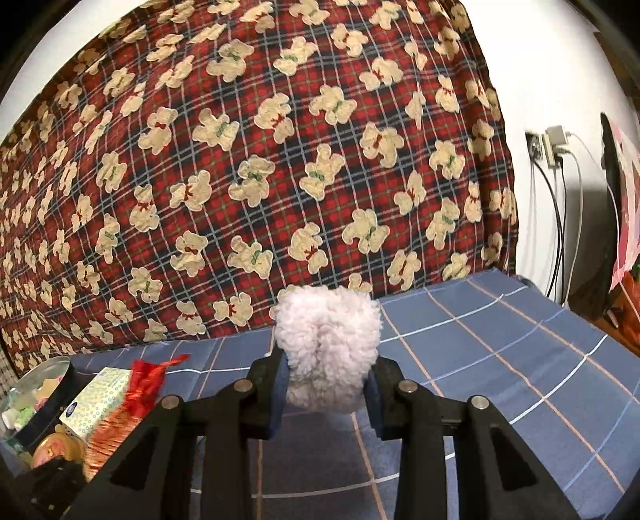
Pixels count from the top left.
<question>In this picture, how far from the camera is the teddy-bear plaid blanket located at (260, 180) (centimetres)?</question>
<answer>About 33.6 cm</answer>
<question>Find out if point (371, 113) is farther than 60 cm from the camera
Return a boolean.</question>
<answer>False</answer>
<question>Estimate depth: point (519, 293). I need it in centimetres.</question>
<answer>About 31.4 cm</answer>
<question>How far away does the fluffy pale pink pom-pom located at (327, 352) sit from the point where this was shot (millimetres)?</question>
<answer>About 92 mm</answer>
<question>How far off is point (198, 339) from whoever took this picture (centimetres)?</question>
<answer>About 41.2 cm</answer>
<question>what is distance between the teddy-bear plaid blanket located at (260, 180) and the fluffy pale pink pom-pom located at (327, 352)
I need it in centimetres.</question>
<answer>About 31.1 cm</answer>
